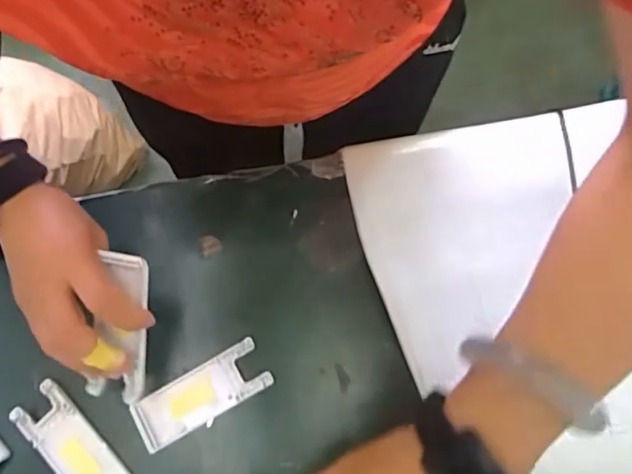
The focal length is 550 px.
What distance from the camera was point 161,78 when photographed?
0.287 meters

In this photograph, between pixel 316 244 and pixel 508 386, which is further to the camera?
pixel 316 244

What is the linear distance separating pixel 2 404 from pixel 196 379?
153mm

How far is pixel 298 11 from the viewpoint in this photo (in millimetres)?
255

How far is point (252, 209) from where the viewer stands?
47.3 centimetres

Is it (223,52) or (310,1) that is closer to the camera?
(310,1)

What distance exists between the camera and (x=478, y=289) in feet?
1.463

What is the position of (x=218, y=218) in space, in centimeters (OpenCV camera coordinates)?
(-8.7, -1.7, 47.2)

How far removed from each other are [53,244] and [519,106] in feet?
3.611

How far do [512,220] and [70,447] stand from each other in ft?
1.272

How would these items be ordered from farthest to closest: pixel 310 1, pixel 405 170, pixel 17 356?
pixel 405 170 → pixel 17 356 → pixel 310 1

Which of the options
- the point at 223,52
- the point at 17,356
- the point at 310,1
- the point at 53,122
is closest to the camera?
the point at 310,1

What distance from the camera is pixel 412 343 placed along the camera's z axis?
42.3 centimetres

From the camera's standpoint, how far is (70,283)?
0.336m

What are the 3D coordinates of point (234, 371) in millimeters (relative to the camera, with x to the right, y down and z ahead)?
(-65, 103, 421)

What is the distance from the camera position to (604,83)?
133.7cm

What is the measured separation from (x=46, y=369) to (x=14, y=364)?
2.8 cm

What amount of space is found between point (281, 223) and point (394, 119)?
0.255 metres

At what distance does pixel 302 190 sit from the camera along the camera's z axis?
1.563ft

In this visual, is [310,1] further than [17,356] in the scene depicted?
No

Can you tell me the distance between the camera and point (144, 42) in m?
0.264

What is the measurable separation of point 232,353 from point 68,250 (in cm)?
15.0

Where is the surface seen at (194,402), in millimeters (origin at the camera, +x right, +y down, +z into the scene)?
(-96, 127, 419)
